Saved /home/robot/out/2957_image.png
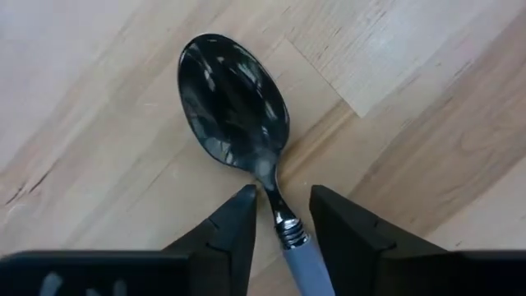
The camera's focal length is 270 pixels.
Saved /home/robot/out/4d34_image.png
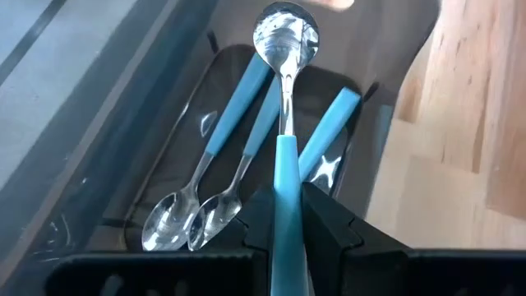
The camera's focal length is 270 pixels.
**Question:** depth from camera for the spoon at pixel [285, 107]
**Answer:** approx. 10.8 cm

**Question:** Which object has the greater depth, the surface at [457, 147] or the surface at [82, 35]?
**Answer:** the surface at [82, 35]

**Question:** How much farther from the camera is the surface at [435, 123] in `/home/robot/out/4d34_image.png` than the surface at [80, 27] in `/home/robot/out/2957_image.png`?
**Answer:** 10.2 cm

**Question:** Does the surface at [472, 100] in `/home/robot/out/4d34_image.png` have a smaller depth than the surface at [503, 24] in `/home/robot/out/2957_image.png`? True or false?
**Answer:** false

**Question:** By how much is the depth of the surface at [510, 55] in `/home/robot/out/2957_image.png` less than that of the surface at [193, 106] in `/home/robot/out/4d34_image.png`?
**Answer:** 11.5 cm

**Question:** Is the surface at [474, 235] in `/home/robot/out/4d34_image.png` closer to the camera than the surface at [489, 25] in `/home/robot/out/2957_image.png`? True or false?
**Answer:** false

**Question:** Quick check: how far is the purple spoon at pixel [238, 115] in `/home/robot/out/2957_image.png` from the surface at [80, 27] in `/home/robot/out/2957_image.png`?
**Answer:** approx. 6.1 cm

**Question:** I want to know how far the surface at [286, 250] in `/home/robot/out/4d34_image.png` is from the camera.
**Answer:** approx. 8.8 cm

